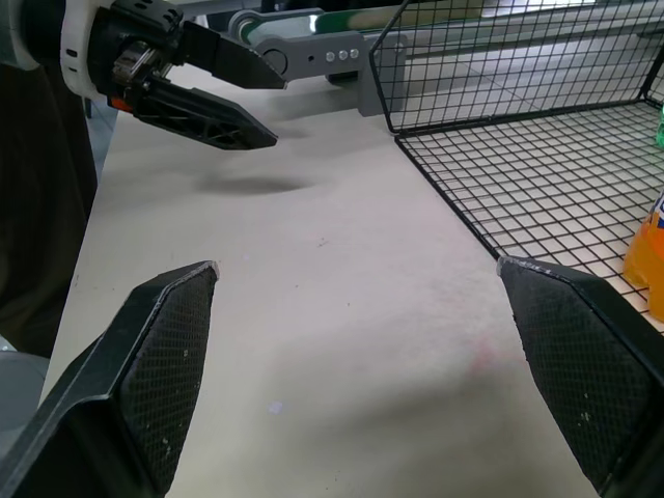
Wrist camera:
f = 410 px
Q: Tell me the distance from the viewpoint to the point at (380, 310).
A: 7.4 in, roughly.
Q: closer one? the point at (158, 255) / the point at (568, 393)
A: The point at (568, 393) is nearer.
Q: I want the one farther from the camera, the point at (341, 211) or the point at (129, 278).
A: The point at (341, 211) is the more distant one.
